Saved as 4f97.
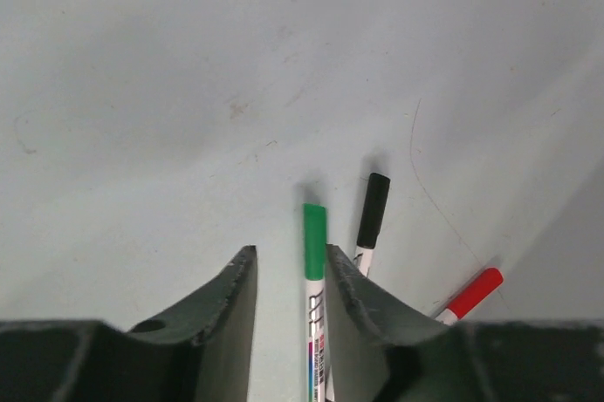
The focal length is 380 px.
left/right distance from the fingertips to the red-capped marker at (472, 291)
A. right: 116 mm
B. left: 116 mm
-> A
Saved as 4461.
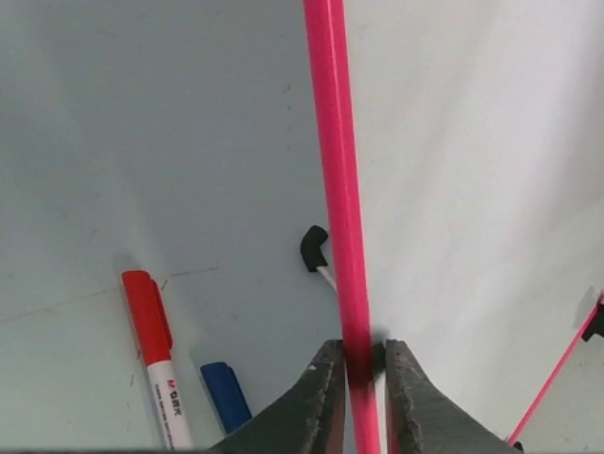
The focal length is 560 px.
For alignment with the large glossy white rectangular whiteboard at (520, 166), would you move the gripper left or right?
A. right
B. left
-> A
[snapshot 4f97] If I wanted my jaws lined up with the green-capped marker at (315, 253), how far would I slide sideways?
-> right: 13 mm
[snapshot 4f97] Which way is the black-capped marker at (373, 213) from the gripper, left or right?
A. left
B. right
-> B
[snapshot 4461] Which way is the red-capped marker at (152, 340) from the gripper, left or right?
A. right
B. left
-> B
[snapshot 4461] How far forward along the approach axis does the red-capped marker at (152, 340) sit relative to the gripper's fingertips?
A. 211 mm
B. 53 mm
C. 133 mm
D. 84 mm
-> B
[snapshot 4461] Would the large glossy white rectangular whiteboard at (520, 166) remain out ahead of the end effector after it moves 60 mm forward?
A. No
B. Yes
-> B
